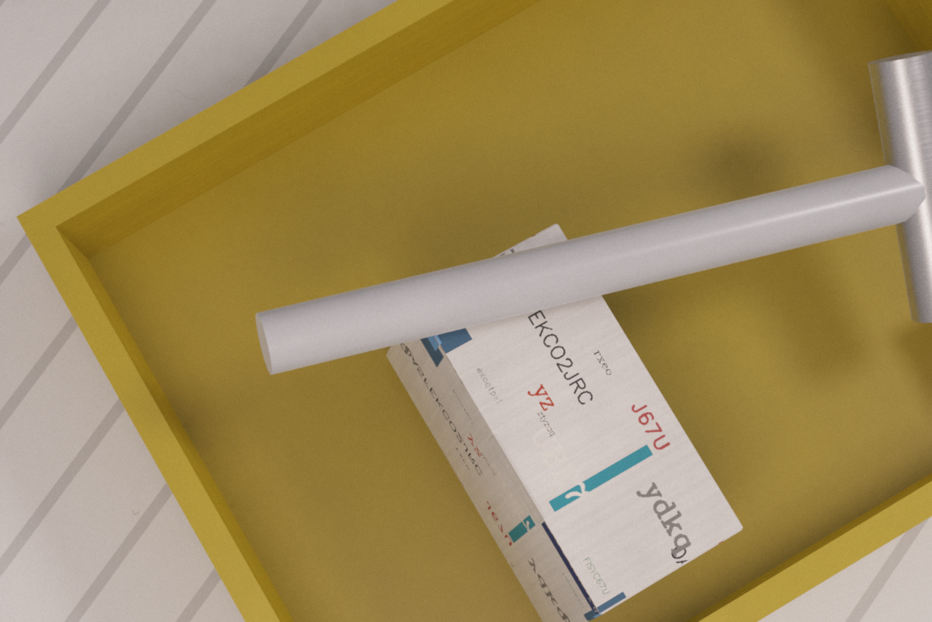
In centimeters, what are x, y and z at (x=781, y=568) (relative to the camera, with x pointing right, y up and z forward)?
(13.2, -10.8, 85.4)

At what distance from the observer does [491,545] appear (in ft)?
2.957

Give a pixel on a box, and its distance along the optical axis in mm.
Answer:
[566,451], 810 mm

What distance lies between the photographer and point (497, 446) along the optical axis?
810mm

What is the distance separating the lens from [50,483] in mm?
910

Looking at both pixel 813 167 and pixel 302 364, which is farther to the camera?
pixel 813 167

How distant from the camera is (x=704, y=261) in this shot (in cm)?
82.0

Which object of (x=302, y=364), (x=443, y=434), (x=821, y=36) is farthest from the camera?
(x=821, y=36)

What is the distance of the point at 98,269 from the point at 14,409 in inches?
2.88

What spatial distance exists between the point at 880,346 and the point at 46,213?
371 mm

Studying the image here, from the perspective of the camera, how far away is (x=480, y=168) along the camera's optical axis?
0.929 metres

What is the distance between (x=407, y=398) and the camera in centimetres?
91.2

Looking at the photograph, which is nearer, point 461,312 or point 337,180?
point 461,312

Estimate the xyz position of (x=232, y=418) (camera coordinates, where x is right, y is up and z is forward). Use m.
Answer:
(-0.104, -0.048, 0.911)

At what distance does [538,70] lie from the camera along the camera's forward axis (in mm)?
937

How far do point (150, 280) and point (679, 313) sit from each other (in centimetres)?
23.9

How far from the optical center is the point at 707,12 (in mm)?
941

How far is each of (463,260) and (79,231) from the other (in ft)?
0.564
